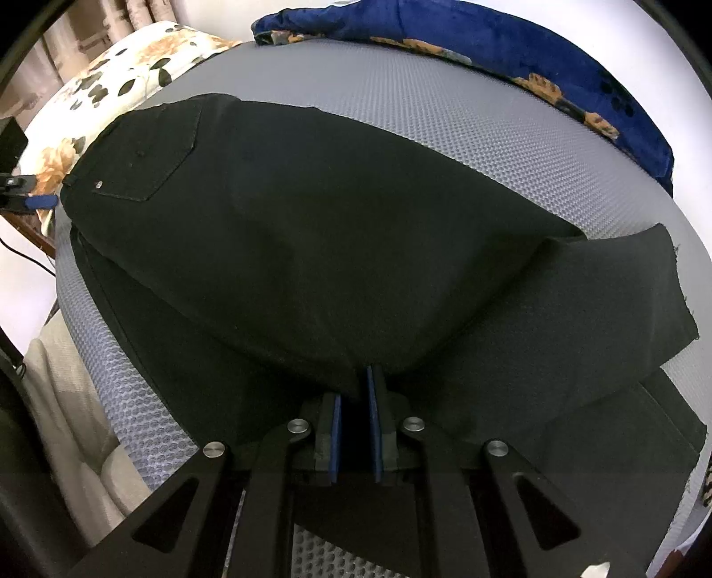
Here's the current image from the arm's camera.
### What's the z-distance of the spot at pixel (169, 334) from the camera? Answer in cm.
12.7 cm

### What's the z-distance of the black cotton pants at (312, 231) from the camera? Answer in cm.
14.6 cm

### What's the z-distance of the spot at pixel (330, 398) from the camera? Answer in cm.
9.8 cm

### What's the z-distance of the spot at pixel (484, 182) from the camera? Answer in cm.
15.0 cm

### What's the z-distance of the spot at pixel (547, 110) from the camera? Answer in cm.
22.4 cm

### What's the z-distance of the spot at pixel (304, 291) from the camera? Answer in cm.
13.2 cm

